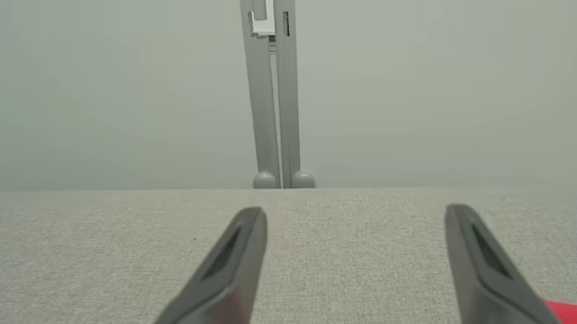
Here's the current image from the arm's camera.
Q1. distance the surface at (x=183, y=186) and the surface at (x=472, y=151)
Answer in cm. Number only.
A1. 50.5

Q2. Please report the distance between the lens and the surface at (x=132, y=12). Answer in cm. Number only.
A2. 69.2

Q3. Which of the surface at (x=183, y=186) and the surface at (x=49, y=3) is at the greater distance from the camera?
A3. surface at (x=183, y=186)

